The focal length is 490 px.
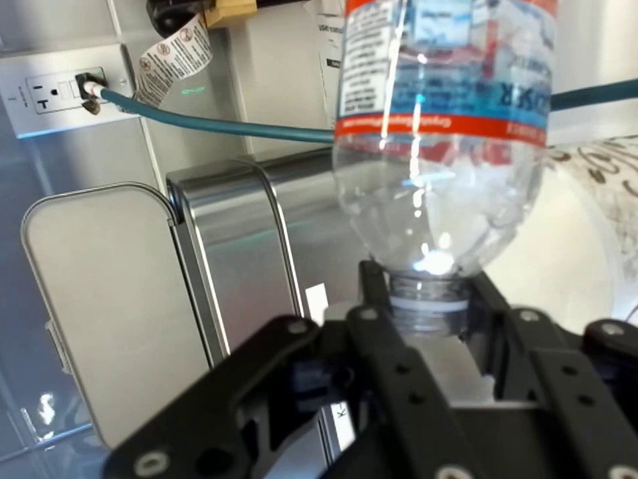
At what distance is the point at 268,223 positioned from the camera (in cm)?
27.7

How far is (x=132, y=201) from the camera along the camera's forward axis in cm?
34.9

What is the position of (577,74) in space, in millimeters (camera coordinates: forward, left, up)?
(258, -138, 88)

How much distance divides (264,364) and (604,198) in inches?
4.69

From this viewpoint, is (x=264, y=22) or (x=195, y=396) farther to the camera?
(x=264, y=22)

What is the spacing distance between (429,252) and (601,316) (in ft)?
0.21

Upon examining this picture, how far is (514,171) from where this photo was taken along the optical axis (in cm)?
13.4

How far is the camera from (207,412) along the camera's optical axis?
91 mm

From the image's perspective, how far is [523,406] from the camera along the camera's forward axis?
0.313 ft

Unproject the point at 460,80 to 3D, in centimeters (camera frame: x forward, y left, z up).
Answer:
(12.7, -3.7, 4.1)

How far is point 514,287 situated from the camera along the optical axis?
0.19 metres

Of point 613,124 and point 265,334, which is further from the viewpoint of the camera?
point 613,124

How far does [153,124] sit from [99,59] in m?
0.07

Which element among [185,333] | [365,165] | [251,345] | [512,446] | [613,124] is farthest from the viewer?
[185,333]

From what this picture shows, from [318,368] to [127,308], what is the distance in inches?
11.52

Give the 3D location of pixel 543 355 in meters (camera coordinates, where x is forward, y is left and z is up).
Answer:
(0.102, -0.047, -0.024)

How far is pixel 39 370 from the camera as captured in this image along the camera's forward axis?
52.3 centimetres

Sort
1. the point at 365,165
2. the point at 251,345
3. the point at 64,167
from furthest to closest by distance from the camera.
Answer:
the point at 64,167 → the point at 365,165 → the point at 251,345

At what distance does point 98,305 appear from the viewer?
14.53 inches

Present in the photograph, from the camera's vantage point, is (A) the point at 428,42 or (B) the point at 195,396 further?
(A) the point at 428,42

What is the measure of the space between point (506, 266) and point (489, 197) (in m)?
0.07

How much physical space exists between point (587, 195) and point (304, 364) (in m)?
0.10

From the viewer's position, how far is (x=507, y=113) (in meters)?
0.13
